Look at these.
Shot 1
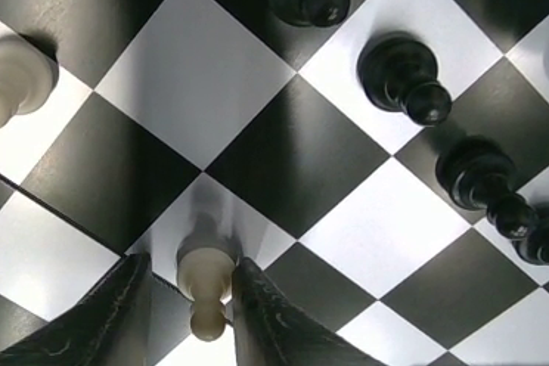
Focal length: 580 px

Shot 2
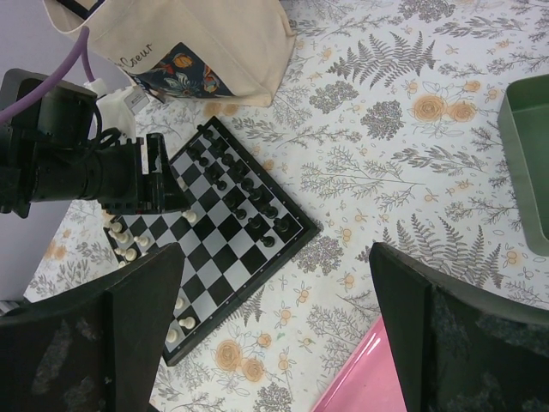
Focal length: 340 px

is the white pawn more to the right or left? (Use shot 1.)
left
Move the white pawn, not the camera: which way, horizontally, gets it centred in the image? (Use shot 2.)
right
